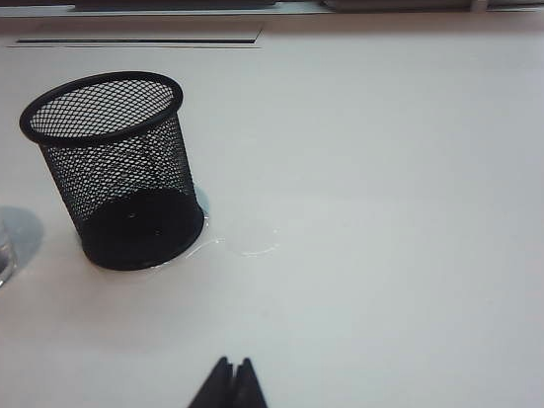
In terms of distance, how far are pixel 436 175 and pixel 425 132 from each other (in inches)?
2.70

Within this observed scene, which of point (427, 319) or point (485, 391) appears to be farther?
point (427, 319)

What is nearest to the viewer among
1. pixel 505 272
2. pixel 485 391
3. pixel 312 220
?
pixel 485 391

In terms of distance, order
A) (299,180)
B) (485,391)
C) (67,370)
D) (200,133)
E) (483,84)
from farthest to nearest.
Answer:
(483,84) > (200,133) > (299,180) > (67,370) > (485,391)

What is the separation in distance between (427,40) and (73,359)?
0.561m

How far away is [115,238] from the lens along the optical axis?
0.280 meters

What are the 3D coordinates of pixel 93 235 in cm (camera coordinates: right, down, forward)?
(-11.1, 2.0, 28.2)

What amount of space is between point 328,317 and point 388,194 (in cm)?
12.5

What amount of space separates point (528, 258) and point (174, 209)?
22.4 cm

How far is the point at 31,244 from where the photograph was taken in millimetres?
317

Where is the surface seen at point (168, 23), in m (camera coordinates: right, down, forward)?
(-0.166, -0.291, 0.726)

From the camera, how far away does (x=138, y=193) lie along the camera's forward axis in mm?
266

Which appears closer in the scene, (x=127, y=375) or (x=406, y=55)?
(x=127, y=375)

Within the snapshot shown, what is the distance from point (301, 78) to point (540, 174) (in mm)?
275

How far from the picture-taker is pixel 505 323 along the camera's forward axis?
24.2 centimetres

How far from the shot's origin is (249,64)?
0.565 meters

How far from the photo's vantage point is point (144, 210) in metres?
0.274

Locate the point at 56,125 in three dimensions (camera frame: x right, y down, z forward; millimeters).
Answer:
(-127, -46, 269)

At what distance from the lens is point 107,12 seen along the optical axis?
0.795 metres

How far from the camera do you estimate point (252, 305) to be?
262 mm

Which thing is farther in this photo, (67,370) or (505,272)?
(505,272)

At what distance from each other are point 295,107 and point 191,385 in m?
0.314

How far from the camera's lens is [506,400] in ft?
0.685
